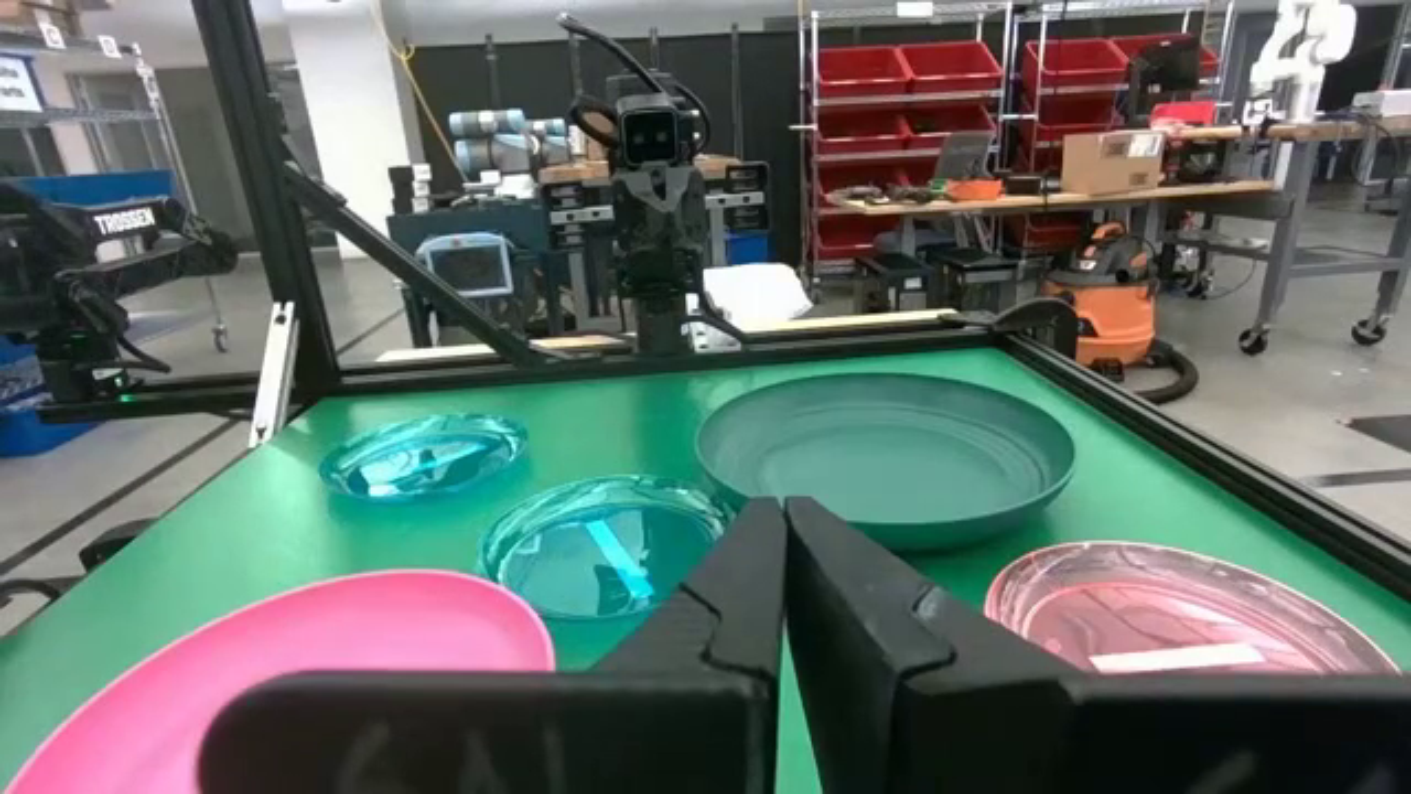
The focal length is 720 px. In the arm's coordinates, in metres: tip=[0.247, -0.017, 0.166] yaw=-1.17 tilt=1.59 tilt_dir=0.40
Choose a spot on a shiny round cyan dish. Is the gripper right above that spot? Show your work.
Shiny round cyan dish: at (600, 541)
Where the gripper would land: below the picture
Error right in the picture ~ -0.091 m
Error up in the picture ~ 0.294 m
Picture right, in the arm's axes = (cos(yaw), sin(yaw)) = (cos(-1.17), sin(-1.17)) = (0.390, -0.921)
Picture up, in the arm's axes = (-sin(yaw), cos(yaw)) = (0.921, 0.390)
Move = error right * picture right + error up * picture up = -0.091 * (0.390, -0.921) + 0.294 * (0.921, 0.390) = (0.235, 0.198) m
Goal = tip + move = (0.247, -0.017) + (0.235, 0.198) = (0.482, 0.181) m
Distance to move = sqrt(0.235**2 + 0.198**2) = 0.307 m
Lined up (within 0.02 m)? 0.307 >= 0.02, so no
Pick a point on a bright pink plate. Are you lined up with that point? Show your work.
Bright pink plate: at (389, 618)
Where the gripper would land: below the picture
Error right in the picture ~ -0.188 m
Error up in the picture ~ 0.212 m
Picture right, in the arm's axes = (cos(yaw), sin(yaw)) = (cos(-1.17), sin(-1.17)) = (0.390, -0.921)
Picture up, in the arm's axes = (-sin(yaw), cos(yaw)) = (0.921, 0.390)
Move = error right * picture right + error up * picture up = -0.188 * (0.390, -0.921) + 0.212 * (0.921, 0.390) = (0.122, 0.256) m
Goal = tip + move = (0.247, -0.017) + (0.122, 0.256) = (0.369, 0.239) m
Distance to move = sqrt(0.122**2 + 0.256**2) = 0.284 m
Lined up (within 0.02 m)? 0.284 >= 0.02, so no
